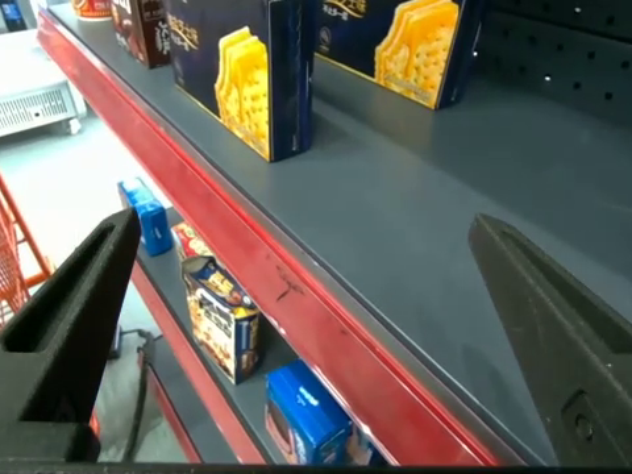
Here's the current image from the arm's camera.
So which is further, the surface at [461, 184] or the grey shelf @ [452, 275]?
surface at [461, 184]
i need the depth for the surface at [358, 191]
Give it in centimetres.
22.3
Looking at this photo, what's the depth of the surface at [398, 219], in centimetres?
20.9
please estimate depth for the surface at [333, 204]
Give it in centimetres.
21.4
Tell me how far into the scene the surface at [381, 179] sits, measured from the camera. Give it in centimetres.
23.2
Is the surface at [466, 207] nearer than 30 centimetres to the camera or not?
Yes
